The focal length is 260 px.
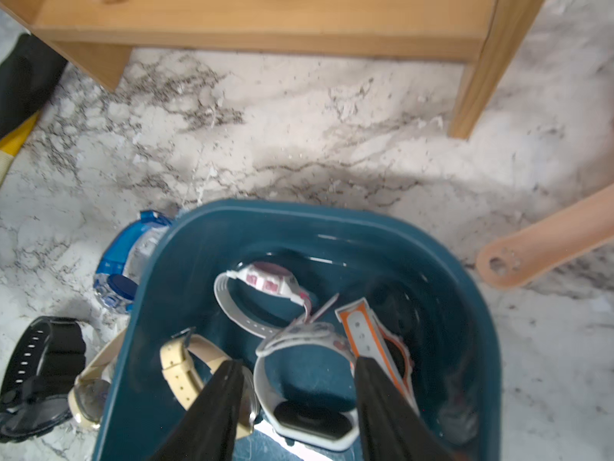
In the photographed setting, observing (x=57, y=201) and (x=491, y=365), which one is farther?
(x=57, y=201)

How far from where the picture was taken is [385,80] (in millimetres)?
198

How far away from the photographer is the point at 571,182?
15.6cm

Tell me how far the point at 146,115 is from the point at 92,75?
0.07m

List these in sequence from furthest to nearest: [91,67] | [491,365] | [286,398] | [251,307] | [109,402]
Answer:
[91,67], [251,307], [286,398], [109,402], [491,365]

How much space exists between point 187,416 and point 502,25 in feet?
0.53

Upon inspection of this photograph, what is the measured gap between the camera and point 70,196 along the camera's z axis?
0.26m

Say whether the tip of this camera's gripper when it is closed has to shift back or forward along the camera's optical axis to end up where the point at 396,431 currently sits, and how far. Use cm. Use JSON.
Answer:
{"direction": "back", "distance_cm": 3.1}

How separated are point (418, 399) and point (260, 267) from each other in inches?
4.43

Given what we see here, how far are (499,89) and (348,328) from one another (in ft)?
0.57

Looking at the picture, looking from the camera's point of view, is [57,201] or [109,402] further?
[57,201]

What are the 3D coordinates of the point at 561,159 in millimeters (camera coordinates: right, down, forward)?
(147, -39, 160)

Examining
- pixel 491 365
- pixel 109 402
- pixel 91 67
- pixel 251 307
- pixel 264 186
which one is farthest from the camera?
pixel 91 67

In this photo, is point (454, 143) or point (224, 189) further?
point (224, 189)

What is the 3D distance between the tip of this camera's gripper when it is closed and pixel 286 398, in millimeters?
85

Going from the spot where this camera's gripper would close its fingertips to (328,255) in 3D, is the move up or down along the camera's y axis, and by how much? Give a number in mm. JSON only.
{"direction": "up", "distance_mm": 34}

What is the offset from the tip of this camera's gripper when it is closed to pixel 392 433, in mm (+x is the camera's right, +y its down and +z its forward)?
(27, -4, -30)

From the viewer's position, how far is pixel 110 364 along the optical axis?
0.21 m

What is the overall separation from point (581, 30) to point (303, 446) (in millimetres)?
295

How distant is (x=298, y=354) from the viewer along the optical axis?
0.17 m

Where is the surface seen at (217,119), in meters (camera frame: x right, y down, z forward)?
(-0.084, -0.096, 0.234)

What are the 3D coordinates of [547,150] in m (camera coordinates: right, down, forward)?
(0.142, -0.044, 0.163)

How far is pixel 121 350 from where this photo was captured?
0.427 feet

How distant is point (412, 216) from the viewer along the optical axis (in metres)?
0.17

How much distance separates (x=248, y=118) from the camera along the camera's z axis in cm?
22.4

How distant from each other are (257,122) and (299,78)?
49mm

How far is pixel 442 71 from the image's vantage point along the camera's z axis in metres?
0.19
